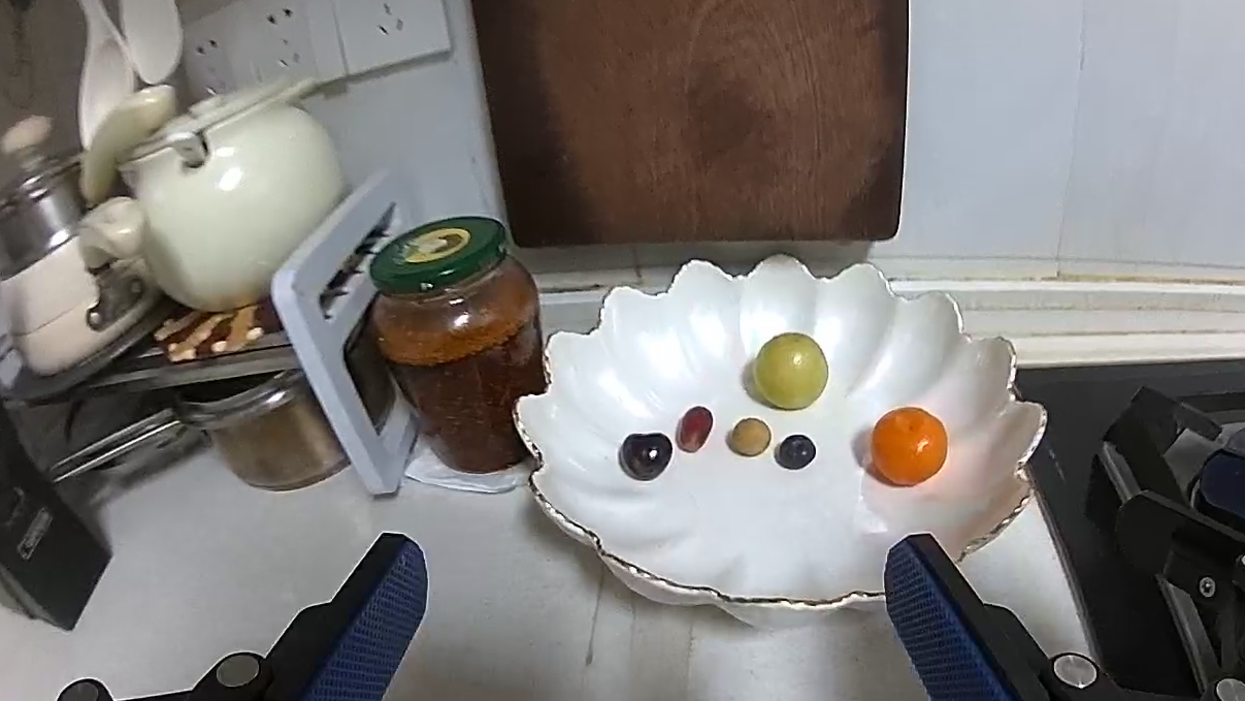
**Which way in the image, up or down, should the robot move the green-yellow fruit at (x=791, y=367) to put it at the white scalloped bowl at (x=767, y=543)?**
Down

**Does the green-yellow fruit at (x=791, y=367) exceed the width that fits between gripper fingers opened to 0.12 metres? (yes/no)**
No

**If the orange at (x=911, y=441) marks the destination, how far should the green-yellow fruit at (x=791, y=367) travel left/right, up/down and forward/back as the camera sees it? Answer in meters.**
Right: 0.056 metres; down: 0.041 metres; back: 0.061 metres

